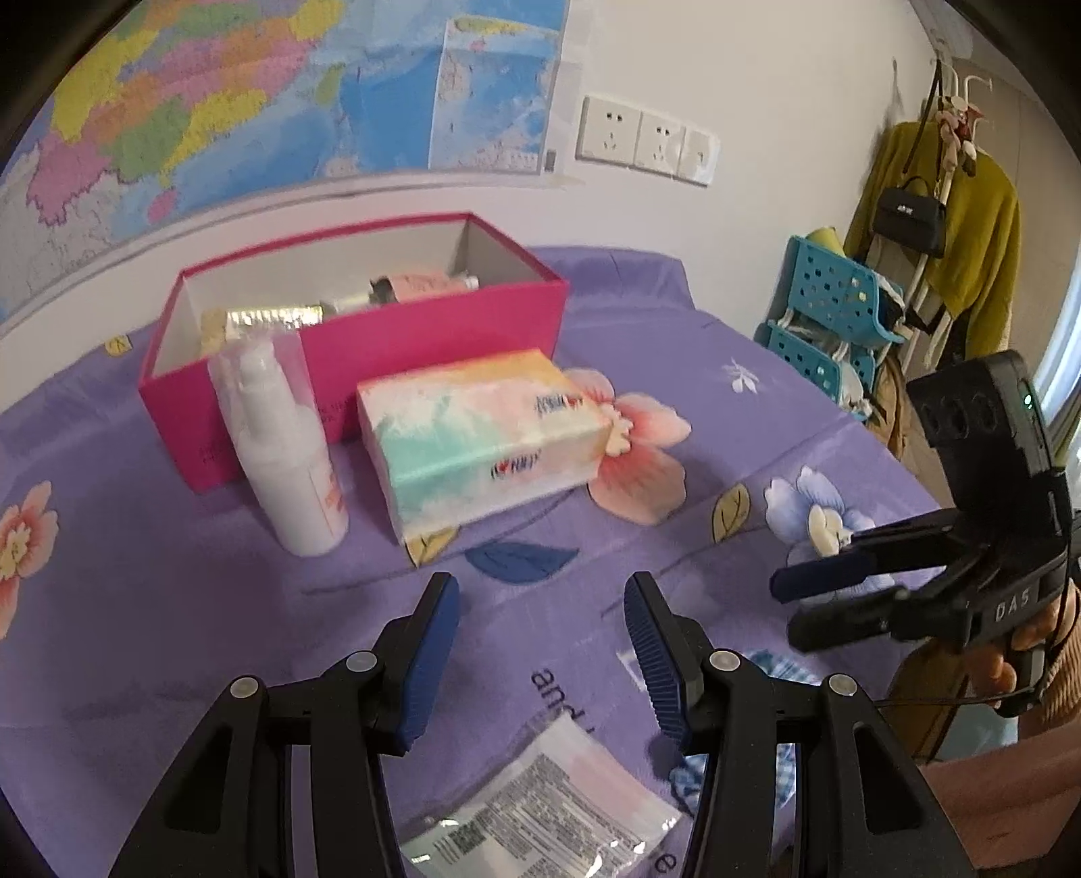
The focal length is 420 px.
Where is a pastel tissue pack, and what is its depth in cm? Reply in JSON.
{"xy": [473, 432], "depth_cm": 19.9}
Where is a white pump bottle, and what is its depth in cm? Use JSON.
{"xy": [288, 452], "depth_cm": 15.4}
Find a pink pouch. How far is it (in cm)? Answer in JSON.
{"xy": [423, 283], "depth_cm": 28.3}
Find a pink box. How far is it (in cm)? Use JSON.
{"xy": [378, 338], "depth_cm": 21.5}
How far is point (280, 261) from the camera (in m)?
0.274
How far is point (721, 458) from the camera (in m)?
0.298
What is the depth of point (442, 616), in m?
0.098
